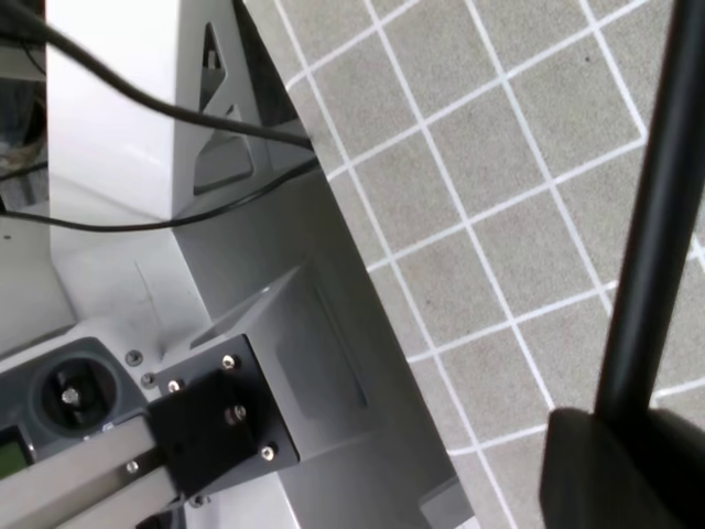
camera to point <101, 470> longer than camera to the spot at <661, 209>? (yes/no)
yes

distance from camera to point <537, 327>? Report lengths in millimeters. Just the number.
300

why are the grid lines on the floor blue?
They're actually white, not blue.

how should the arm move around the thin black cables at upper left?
Go slowly, don't snag or pull them.

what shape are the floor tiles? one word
Square

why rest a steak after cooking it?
So it keeps its juices when cut.

